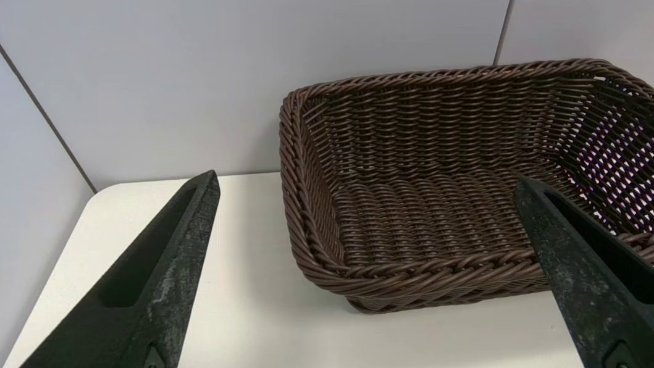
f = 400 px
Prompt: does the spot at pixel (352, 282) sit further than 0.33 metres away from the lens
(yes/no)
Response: No.

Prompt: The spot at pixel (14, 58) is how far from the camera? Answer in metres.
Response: Depth: 0.333 metres.

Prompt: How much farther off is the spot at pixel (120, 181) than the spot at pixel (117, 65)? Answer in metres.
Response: Estimated 0.090 metres.

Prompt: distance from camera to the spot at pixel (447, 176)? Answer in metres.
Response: 0.386 metres, roughly.

